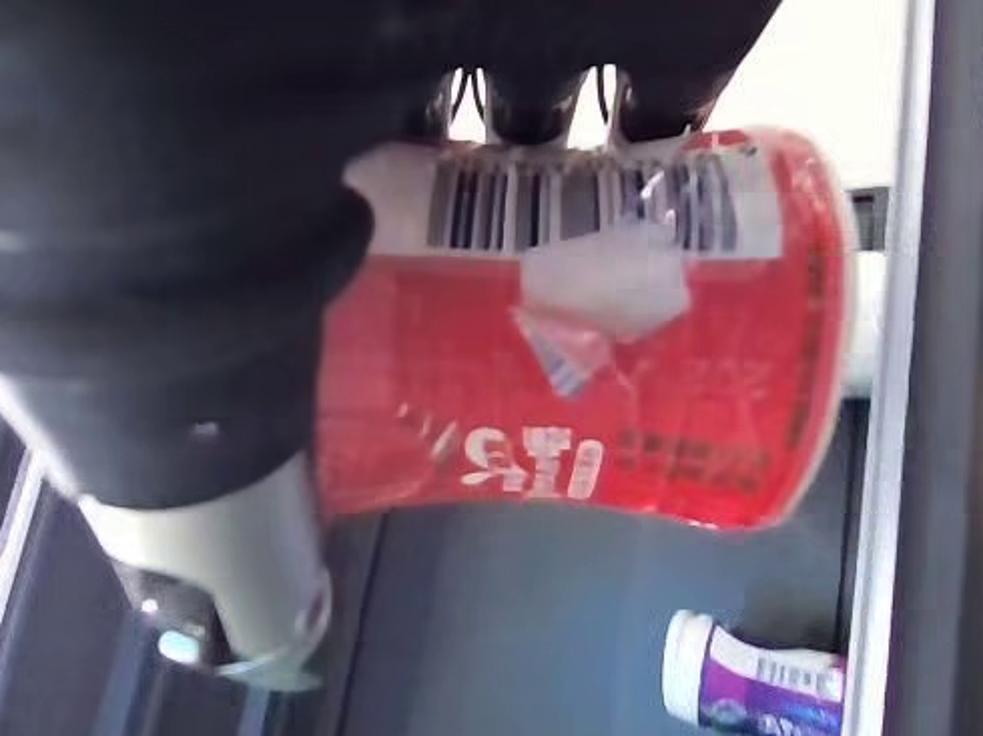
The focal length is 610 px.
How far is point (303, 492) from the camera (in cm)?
7.8
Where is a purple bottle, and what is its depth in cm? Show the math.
Pixel: (763, 686)
Edges: (740, 735), (766, 648)
Apparent span = sqrt((766 - 740)**2 + (735 - 648)**2) = 91 px
Physical span ~ 4.4 cm
Distance = focal length * physical span / apparent span = 610 * 4.4 / 91 = 29.5 cm
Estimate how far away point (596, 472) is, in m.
0.090
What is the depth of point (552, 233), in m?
0.090
